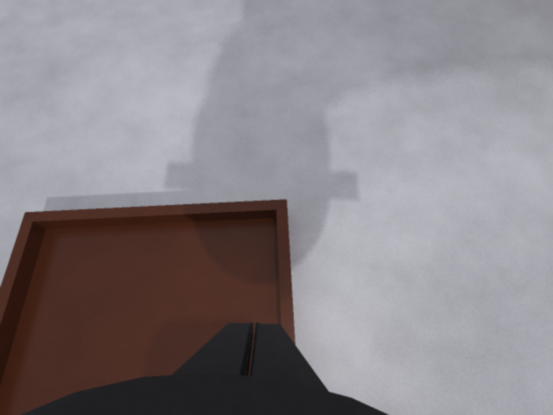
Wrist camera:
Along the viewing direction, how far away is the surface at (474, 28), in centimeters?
Approx. 21.8 centimeters

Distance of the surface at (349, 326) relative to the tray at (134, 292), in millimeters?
Approx. 96 millimeters

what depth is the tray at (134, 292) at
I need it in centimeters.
Approx. 14.6 centimeters

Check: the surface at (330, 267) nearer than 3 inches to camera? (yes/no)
No

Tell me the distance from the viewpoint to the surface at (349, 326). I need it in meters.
Approx. 0.140 meters

